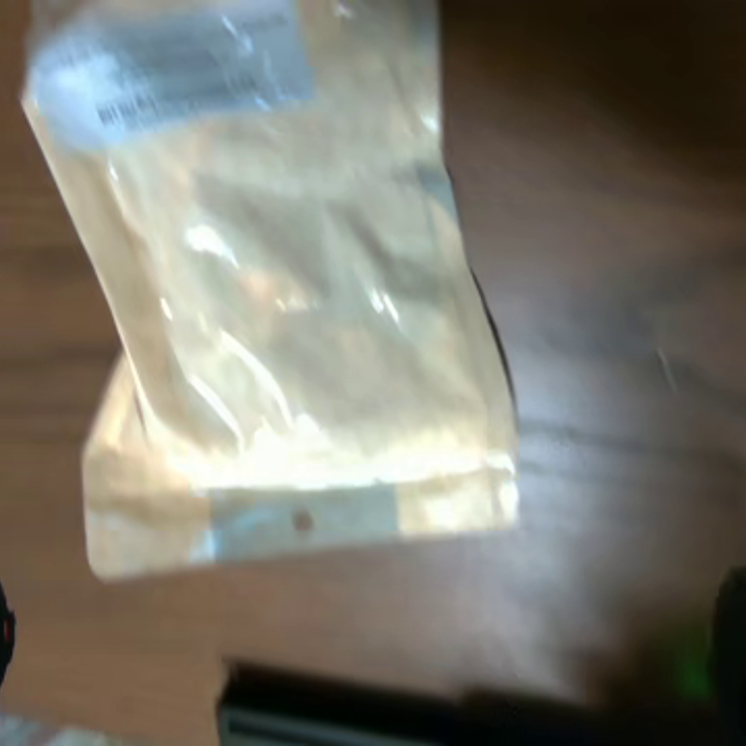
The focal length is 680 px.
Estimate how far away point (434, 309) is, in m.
0.219
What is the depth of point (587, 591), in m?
0.250
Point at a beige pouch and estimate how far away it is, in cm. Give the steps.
Pixel: (305, 427)
Endpoints: (105, 289), (460, 237)
Span in pixels = √((460 − 105)² + (289 − 237)²) = 359 px
True span ≈ 11.3 cm
Distance from the camera = focal length × true span ÷ span in pixels = 680 × 11.3 ÷ 359 = 21.4 cm
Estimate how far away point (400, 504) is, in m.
0.252
